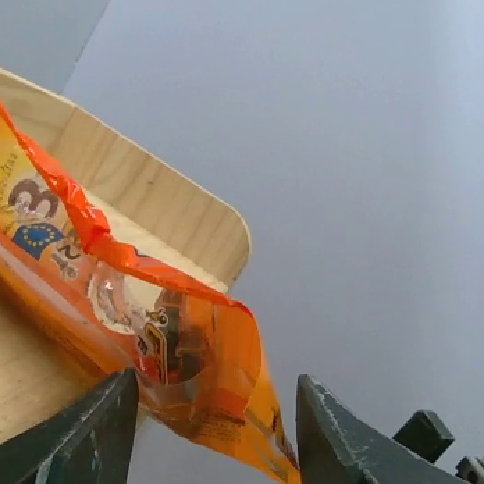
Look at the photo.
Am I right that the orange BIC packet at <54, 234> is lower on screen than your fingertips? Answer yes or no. no
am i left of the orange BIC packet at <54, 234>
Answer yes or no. no
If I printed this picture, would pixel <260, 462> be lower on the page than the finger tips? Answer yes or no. yes
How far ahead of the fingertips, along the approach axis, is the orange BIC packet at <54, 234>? approx. 4.3 centimetres
